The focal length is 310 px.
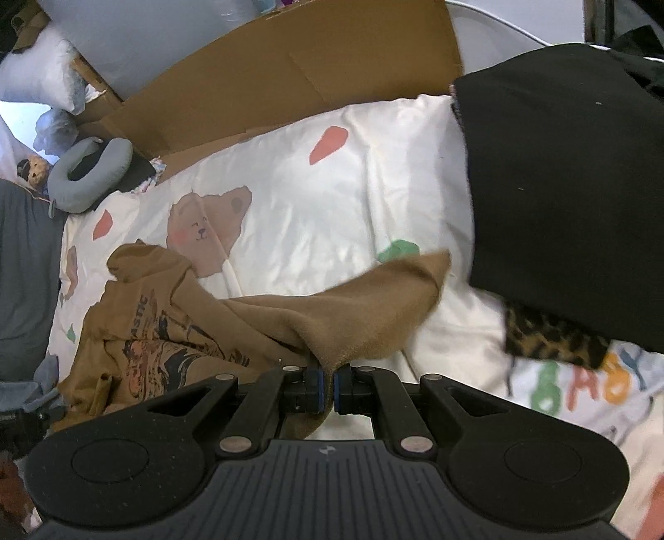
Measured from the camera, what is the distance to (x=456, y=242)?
27.7 cm

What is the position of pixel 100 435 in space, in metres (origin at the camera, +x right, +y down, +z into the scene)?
(-0.050, 0.034, 0.048)

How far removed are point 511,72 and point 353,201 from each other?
23.9 cm

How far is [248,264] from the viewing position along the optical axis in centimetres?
37.8

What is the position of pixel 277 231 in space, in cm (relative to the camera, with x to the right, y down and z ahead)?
(-6.4, -6.1, 38.5)

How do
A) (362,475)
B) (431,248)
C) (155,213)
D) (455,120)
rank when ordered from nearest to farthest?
(362,475), (431,248), (455,120), (155,213)

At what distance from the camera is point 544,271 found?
0.609 ft

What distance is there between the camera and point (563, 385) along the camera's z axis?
0.176 m

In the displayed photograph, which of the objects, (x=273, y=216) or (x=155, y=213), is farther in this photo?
(x=155, y=213)

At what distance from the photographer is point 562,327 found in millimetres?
188

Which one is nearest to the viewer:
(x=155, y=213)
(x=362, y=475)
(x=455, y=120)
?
(x=362, y=475)

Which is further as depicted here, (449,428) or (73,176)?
(73,176)

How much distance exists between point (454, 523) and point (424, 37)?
453mm

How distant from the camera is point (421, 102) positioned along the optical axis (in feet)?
1.201

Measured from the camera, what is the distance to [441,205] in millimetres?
301

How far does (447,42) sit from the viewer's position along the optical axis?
0.293m

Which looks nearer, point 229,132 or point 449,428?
point 449,428

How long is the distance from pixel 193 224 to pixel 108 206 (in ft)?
1.132

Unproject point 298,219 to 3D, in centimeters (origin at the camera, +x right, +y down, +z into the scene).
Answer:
(-3.7, -7.6, 38.0)

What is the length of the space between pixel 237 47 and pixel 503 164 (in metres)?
0.472

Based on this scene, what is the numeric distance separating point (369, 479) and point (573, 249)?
0.214 meters

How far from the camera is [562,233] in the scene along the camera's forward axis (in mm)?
171

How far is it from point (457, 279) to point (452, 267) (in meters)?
0.014
